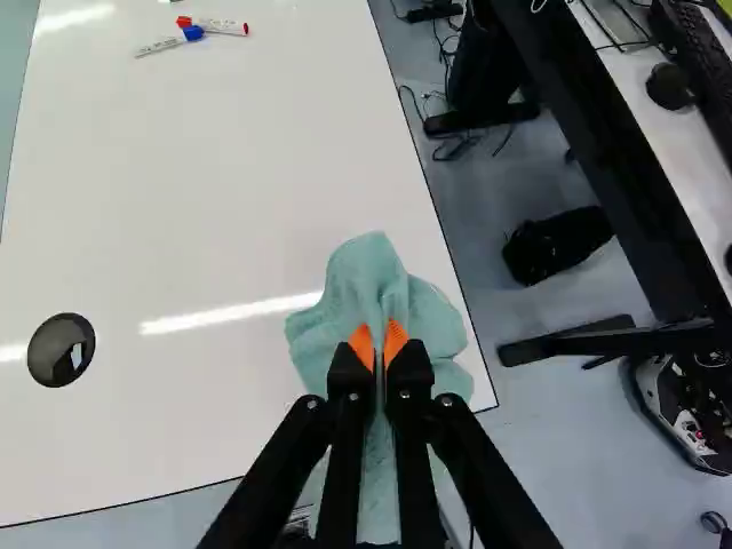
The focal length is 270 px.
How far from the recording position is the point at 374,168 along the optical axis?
15.66 inches

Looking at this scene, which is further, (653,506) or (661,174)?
(653,506)

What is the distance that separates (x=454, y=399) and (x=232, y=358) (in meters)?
0.297

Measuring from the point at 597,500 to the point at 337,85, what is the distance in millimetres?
1566

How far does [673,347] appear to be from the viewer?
0.585 metres

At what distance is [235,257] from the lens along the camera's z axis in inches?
14.13

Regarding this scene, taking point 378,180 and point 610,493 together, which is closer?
point 378,180

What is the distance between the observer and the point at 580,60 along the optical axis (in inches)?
20.34

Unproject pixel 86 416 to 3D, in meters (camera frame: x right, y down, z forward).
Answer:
(-0.340, 0.154, 0.308)

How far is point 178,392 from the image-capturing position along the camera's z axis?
12.54 inches

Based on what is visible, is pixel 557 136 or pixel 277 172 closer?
pixel 277 172

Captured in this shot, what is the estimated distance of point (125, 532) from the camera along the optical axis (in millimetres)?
837

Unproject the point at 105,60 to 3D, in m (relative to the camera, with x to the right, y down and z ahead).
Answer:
(-0.449, -0.373, 0.426)

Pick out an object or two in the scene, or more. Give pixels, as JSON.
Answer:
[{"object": "towel", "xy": [364, 281]}]

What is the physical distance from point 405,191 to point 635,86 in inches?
18.40

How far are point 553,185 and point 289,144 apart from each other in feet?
4.502

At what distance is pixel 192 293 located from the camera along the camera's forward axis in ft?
1.136

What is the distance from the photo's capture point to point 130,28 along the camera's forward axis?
1.454ft
